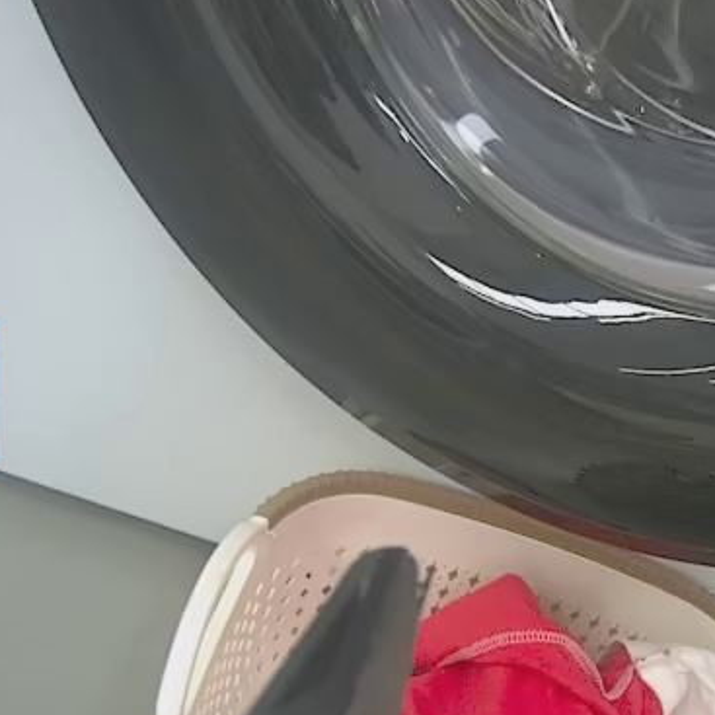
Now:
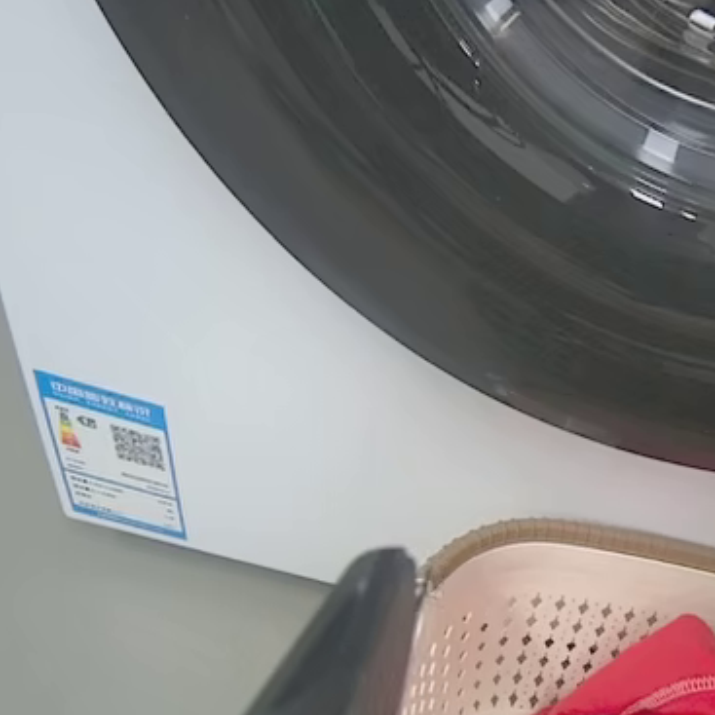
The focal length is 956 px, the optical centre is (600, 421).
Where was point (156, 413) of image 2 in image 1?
out of view
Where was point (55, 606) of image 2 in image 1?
out of view
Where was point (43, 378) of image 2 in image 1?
out of view
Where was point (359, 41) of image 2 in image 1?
out of view
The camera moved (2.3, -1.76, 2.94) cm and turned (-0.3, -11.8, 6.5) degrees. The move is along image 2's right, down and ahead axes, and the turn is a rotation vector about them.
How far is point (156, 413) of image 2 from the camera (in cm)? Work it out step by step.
Same point in image 1: out of view, so can't triangulate
Estimated depth ~ 49.3 cm
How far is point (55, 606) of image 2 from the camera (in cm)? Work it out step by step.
Same point in image 1: out of view, so can't triangulate
Estimated depth ~ 54.7 cm
